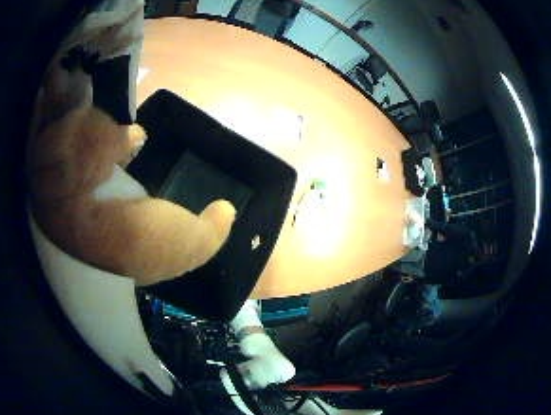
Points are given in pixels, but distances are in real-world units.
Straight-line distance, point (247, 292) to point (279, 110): 64.9 cm.
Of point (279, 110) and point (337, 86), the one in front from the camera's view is point (279, 110).
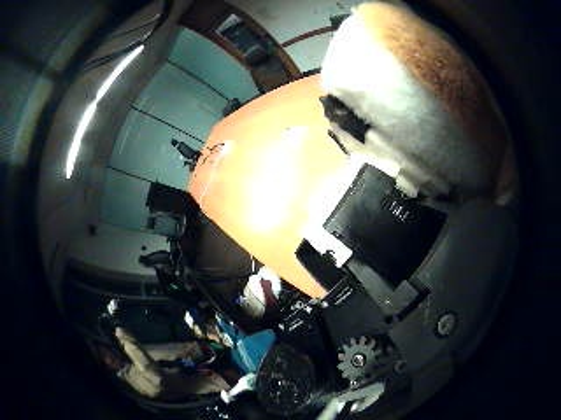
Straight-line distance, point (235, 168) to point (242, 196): 30.0 cm.
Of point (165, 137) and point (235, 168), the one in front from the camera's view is point (235, 168).
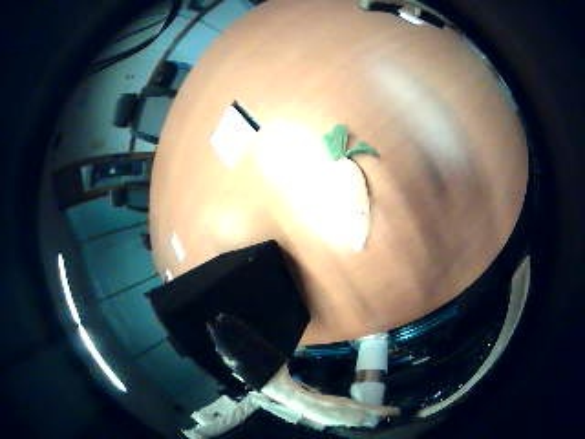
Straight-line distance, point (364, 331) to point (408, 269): 23.1 cm.
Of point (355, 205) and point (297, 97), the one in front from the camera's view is point (355, 205).
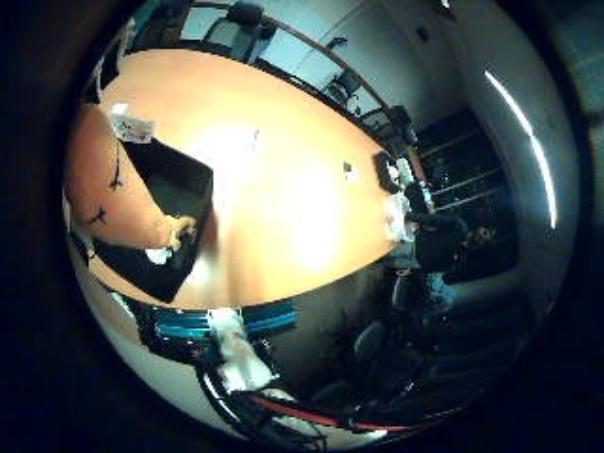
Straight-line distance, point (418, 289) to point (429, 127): 474.1 cm.
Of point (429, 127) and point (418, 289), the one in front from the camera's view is point (418, 289).
